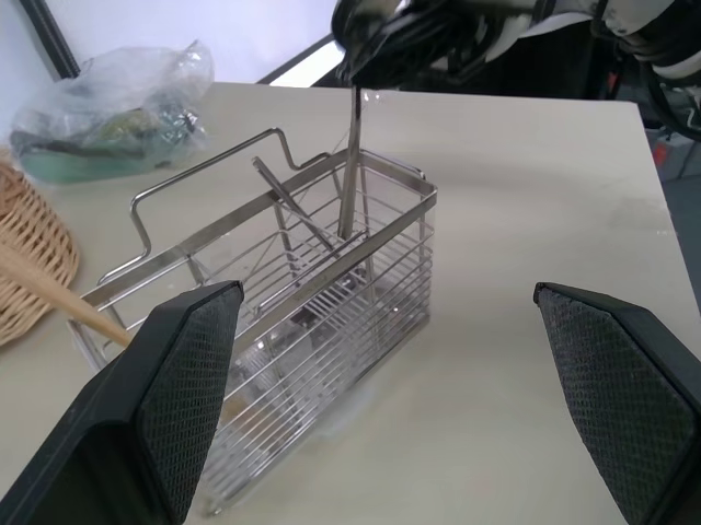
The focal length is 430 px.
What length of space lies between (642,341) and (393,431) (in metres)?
0.241

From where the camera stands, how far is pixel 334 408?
0.995 ft

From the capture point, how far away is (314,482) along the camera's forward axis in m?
0.268

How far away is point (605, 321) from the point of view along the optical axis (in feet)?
0.247

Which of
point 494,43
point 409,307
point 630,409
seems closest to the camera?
point 630,409

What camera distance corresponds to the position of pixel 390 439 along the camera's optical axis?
11.16 inches

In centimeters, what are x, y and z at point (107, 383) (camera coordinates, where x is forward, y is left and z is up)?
(6.1, 3.5, -1.7)

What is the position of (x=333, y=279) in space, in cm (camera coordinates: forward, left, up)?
(22.0, 0.9, -0.8)

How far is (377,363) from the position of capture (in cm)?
32.6

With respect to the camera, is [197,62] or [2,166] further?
[197,62]

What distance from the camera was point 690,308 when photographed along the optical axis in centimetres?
33.8

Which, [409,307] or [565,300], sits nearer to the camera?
[565,300]

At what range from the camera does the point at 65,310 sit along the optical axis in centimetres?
20.5

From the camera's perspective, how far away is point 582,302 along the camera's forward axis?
8.4cm

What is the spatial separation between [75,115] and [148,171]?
11.8 cm

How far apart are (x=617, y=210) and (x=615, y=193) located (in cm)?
3.2

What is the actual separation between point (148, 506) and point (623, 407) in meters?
0.076

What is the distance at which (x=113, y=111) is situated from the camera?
0.559 meters

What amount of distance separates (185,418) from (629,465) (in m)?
0.073

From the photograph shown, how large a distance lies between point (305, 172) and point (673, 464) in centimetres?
22.9

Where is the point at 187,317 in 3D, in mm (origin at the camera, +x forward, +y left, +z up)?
(75, 28, -9)

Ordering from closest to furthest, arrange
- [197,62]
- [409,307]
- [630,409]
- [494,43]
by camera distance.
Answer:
[630,409]
[494,43]
[409,307]
[197,62]

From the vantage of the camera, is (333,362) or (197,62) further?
(197,62)
